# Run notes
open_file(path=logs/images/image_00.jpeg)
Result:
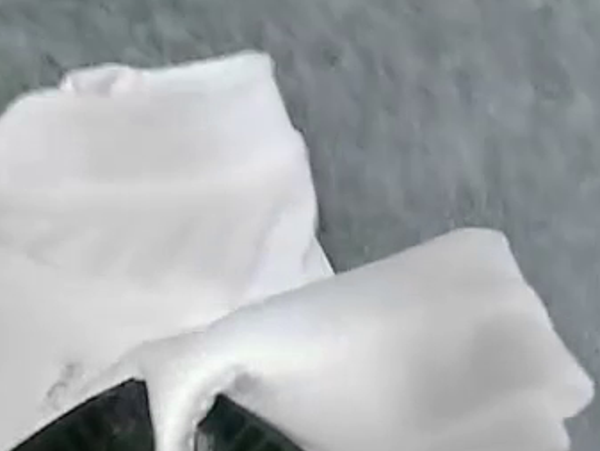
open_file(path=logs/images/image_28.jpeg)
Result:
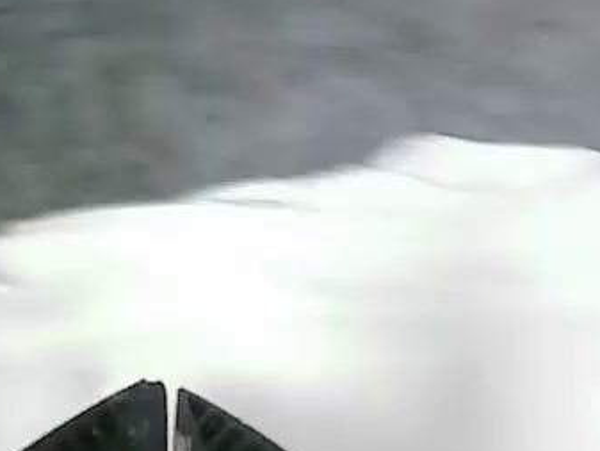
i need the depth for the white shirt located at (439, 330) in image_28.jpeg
18.2 centimeters
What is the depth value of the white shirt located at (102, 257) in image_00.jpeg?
15.9 centimeters
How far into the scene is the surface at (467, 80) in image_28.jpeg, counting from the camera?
17.5 centimeters
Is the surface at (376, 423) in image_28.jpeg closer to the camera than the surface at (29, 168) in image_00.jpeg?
nope
